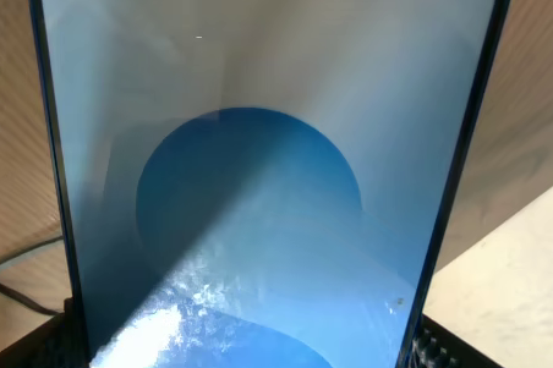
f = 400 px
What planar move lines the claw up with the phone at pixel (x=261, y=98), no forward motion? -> The planar move that aligns the end effector with the phone at pixel (x=261, y=98) is 0.004 metres to the right and 0.057 metres up.
